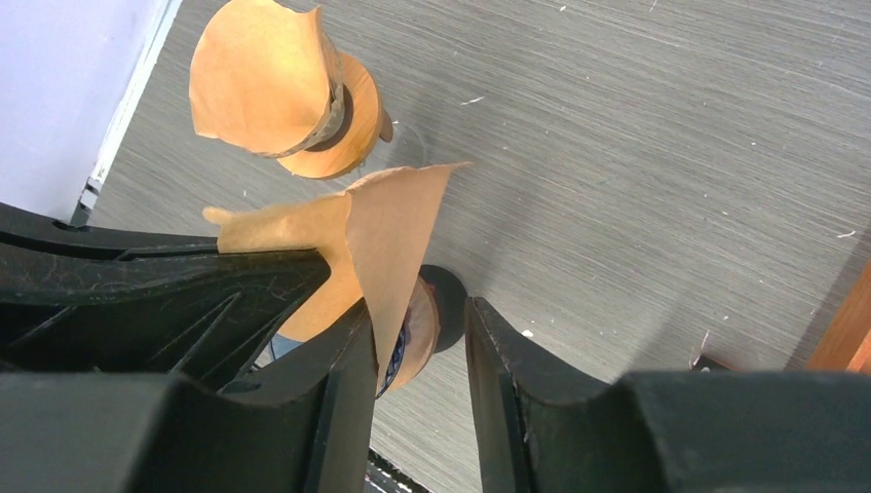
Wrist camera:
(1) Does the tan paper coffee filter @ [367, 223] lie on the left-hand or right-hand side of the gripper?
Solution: left
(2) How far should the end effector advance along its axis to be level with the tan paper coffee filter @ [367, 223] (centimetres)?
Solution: 1.3 cm
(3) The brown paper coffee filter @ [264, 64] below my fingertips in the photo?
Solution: no
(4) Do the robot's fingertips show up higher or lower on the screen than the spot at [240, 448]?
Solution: higher
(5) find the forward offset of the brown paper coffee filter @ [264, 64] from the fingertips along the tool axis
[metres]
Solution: 0.222 m
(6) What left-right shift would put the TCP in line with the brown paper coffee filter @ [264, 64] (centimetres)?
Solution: 11.4 cm to the left
